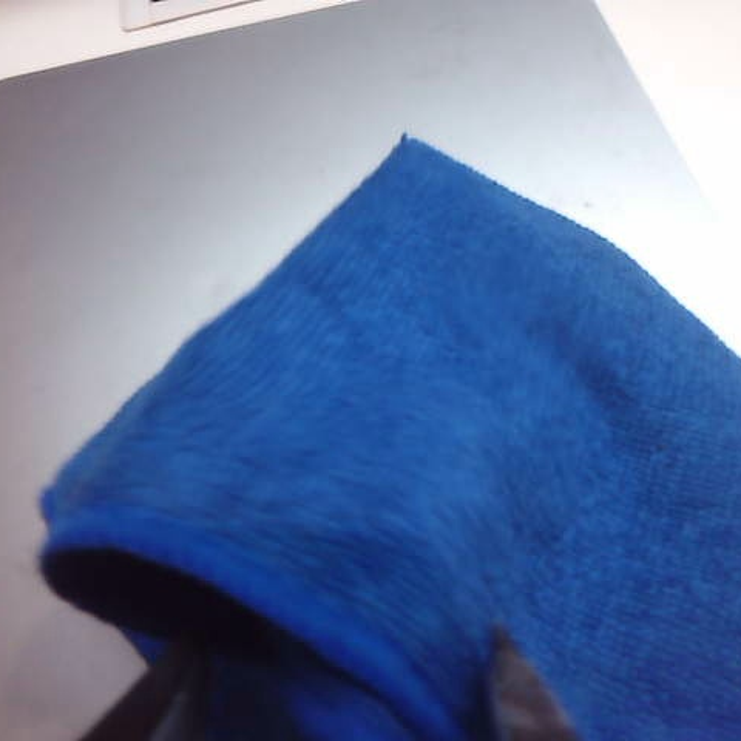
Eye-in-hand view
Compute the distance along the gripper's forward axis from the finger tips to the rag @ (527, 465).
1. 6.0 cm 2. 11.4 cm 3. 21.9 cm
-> 1.
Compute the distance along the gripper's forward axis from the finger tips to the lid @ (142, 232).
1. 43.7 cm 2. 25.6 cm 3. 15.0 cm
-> 3.
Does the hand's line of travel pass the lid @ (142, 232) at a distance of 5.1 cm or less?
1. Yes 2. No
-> 2.
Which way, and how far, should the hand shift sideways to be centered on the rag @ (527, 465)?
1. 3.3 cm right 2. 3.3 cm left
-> 1.
